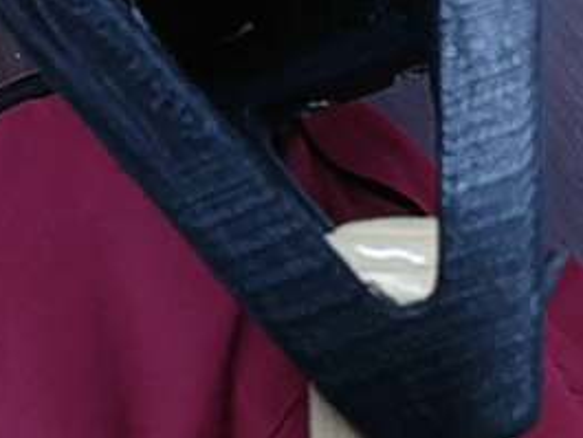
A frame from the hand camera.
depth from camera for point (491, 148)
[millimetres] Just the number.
67
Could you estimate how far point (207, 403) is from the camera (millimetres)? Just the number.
266
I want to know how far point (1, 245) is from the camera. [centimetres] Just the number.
26.7
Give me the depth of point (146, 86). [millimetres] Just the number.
70
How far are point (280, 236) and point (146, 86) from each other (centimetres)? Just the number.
1.9
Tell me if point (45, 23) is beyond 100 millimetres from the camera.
No
